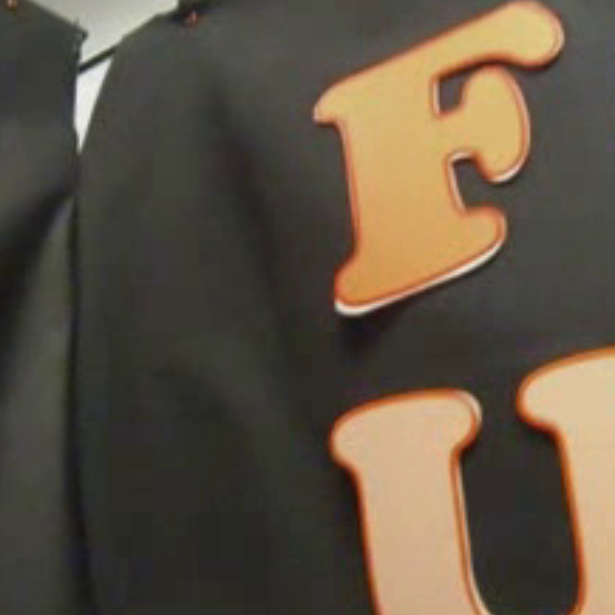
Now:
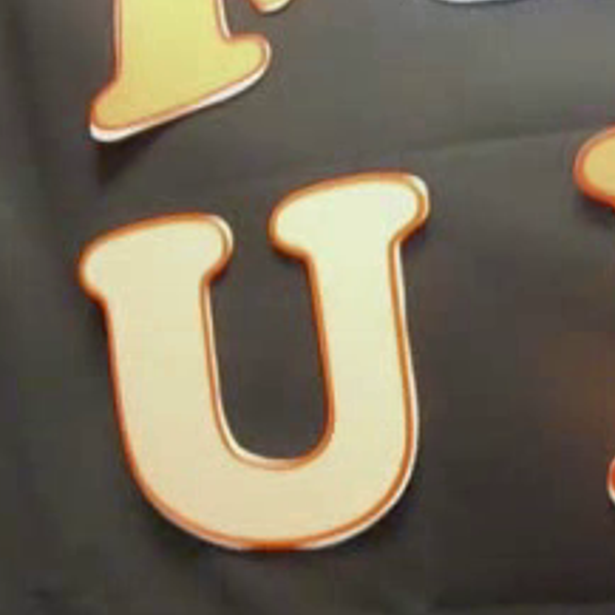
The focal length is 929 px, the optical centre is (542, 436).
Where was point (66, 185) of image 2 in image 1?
[311, 354]
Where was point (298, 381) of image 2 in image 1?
[550, 551]
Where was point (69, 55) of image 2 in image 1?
[305, 224]
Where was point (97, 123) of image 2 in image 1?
[341, 297]
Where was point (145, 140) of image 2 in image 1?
[390, 313]
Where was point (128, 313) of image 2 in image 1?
[380, 485]
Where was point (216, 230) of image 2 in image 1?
[465, 404]
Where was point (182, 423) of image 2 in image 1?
[435, 592]
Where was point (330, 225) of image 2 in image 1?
[576, 398]
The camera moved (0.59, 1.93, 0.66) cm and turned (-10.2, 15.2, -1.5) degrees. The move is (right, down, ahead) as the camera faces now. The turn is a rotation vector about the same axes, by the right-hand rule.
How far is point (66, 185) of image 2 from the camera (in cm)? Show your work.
In image 1: (311, 354)
Lens distortion: too large to triangulate
Estimated depth ≈ 81.0 cm
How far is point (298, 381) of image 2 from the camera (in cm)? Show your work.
In image 1: (550, 551)
Lens distortion: too large to triangulate
Estimated depth ≈ 75.4 cm
